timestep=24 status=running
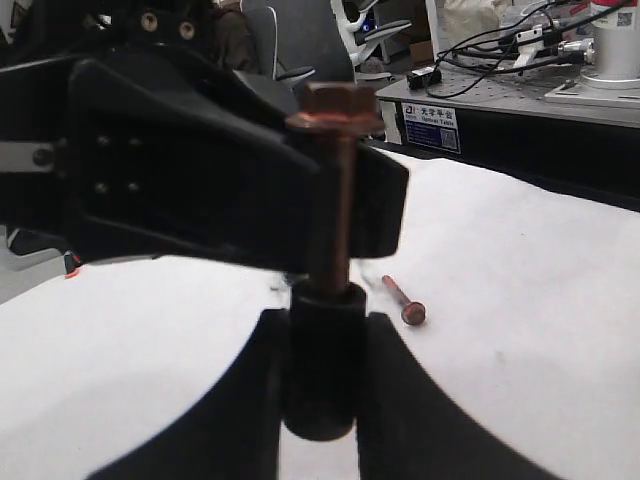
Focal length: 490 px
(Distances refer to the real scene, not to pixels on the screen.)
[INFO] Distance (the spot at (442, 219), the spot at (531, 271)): 5 in
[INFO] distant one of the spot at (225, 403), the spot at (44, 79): The spot at (44, 79)
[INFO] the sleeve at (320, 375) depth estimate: 4 in
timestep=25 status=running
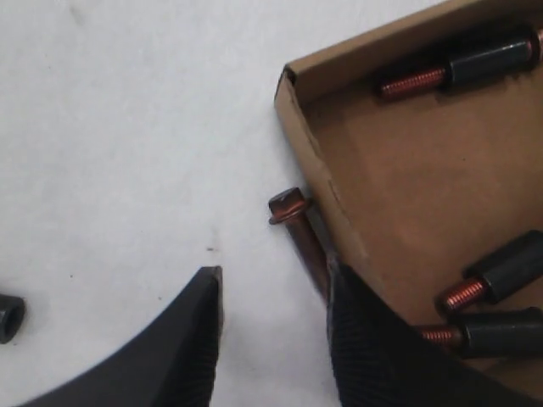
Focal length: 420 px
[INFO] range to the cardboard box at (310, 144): 5 in
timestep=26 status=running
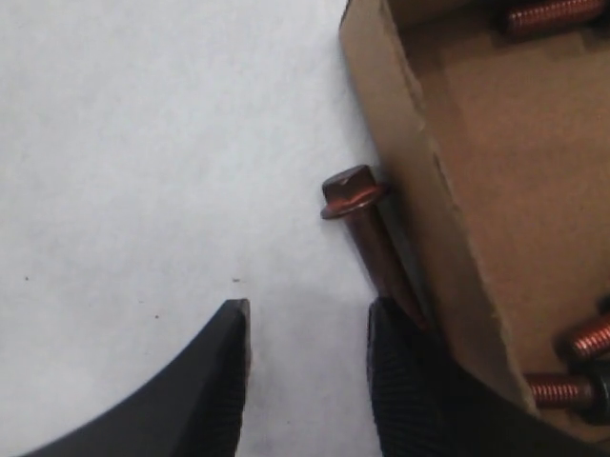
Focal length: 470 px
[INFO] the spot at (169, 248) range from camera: 5 in
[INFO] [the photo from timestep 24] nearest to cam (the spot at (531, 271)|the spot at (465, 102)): The spot at (531, 271)
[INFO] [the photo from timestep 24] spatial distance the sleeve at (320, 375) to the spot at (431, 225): 17 in
